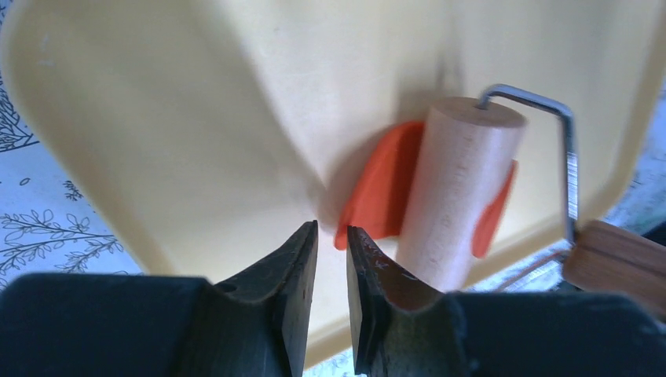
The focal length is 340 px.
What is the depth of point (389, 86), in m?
0.15
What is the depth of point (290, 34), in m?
0.13
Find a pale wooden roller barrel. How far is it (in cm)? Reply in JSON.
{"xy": [473, 135], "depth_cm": 13.1}
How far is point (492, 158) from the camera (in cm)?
13.4
